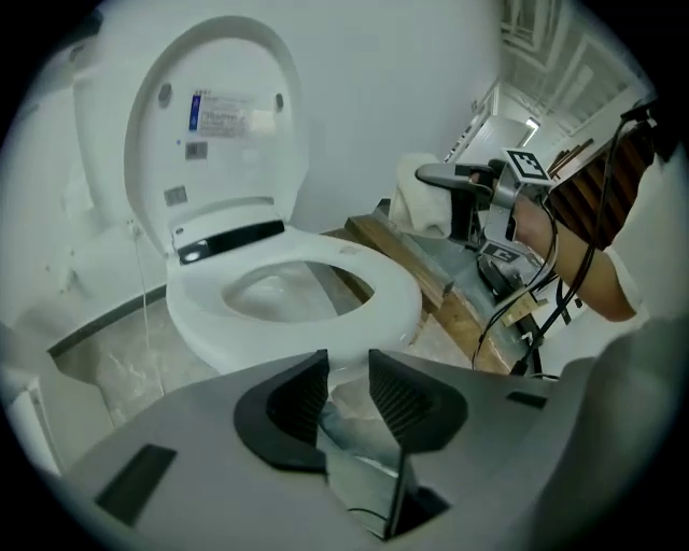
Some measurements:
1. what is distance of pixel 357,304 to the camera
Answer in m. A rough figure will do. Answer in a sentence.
It's about 1.06 m away.
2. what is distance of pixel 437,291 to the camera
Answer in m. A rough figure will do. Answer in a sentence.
It's about 1.20 m away.
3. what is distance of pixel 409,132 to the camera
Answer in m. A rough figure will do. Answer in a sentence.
It's about 0.89 m away.
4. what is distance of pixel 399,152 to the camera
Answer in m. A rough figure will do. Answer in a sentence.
It's about 1.01 m away.
